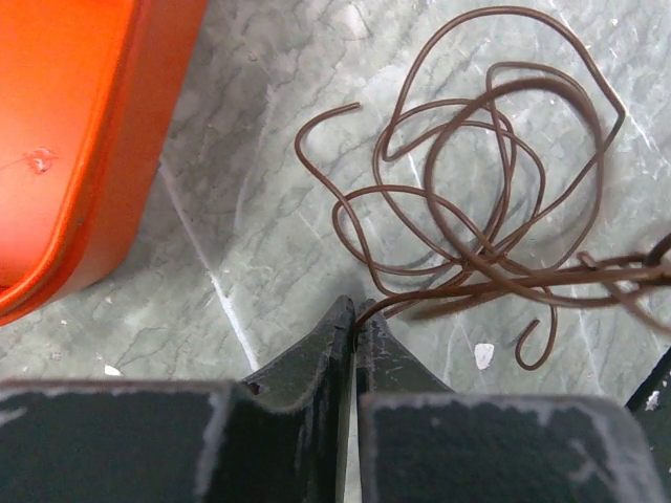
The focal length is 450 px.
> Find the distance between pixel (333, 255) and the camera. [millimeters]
~151 millimeters
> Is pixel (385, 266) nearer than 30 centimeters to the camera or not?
yep
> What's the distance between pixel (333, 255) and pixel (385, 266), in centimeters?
~2 centimeters
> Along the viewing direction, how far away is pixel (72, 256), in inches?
~3 inches
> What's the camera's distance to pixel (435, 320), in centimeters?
~16 centimeters
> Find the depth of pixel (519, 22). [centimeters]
~16 centimeters
